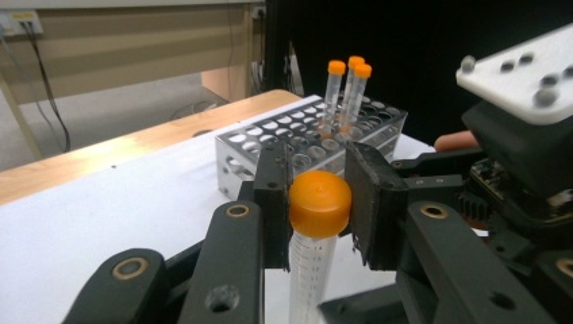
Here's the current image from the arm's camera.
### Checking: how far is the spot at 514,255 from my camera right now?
4 inches

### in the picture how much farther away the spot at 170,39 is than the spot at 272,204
55 inches

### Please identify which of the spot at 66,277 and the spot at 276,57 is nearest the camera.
the spot at 66,277

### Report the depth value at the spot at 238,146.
12 inches

